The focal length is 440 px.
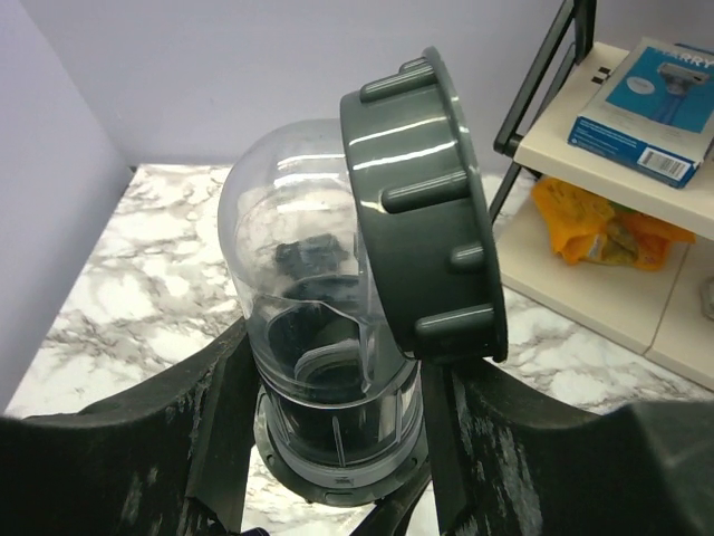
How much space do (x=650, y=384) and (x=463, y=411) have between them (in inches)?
22.47

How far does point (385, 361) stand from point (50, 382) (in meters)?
0.63

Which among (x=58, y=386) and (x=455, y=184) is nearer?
(x=455, y=184)

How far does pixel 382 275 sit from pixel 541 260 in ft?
1.90

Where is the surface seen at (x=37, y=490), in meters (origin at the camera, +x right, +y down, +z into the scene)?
(-0.035, 0.024, 0.047)

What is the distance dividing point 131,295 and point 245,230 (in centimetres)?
62.3

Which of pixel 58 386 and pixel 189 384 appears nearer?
pixel 189 384

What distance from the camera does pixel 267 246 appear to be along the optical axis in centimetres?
10.7

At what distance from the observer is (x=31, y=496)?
0.05 metres

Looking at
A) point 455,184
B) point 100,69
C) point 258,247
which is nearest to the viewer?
point 455,184

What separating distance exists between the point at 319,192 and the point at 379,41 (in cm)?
58.3

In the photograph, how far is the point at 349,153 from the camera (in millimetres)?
93

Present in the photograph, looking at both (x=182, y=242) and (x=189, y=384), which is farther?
(x=182, y=242)

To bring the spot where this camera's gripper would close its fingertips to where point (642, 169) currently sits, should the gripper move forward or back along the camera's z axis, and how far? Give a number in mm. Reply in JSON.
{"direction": "forward", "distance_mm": 261}

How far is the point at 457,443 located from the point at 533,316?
0.55 meters

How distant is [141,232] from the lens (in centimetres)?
71.5

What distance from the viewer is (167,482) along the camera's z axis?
7.1 cm

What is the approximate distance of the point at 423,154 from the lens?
0.294 ft

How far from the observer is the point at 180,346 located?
594 millimetres

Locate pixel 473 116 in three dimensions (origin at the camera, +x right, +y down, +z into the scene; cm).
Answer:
(17.9, -24.2, 68.7)

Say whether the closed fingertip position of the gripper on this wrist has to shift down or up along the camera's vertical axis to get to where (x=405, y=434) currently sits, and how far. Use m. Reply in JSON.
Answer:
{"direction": "down", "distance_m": 0.033}

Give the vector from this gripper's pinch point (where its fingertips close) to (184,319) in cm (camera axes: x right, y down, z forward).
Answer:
(-24.2, 5.0, 46.8)

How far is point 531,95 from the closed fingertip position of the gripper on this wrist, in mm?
409

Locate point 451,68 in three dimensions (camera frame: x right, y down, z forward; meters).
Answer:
(0.131, -0.290, 0.627)

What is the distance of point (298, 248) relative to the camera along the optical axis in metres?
0.11

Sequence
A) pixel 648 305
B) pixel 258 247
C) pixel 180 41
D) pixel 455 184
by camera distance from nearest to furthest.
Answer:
pixel 455 184 < pixel 258 247 < pixel 648 305 < pixel 180 41

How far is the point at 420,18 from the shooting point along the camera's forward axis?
1.881 ft
